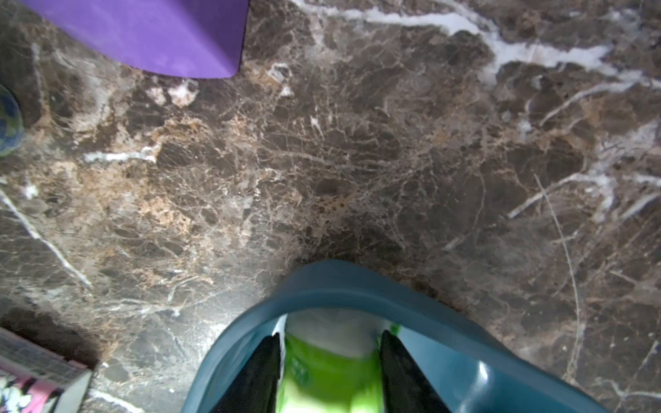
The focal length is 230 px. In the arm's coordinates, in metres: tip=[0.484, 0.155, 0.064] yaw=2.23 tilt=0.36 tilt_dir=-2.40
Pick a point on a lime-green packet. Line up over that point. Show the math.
Lime-green packet: pixel (329, 371)
Going straight down, the gripper lands at: (328, 343)
Gap right in the image: about 0.000 m
Gap up in the image: about 0.002 m
Image right, in the arm's axes = (cos(yaw), sin(yaw)) = (cos(2.23), sin(2.23)) = (-0.612, 0.790)
Image up, in the arm's axes = (-sin(yaw), cos(yaw)) = (-0.790, -0.612)
Move = gap right * image right + gap up * image up = 0.000 * (-0.612, 0.790) + 0.002 * (-0.790, -0.612) = (-0.002, -0.001) m
Goal = tip + move = (0.484, 0.155) + (-0.002, -0.001) = (0.482, 0.154) m
Length of the move = sqrt((-0.002)^2 + (-0.001)^2) = 0.002 m
Already lined up (within 0.02 m)? 0.002 < 0.02, so yes
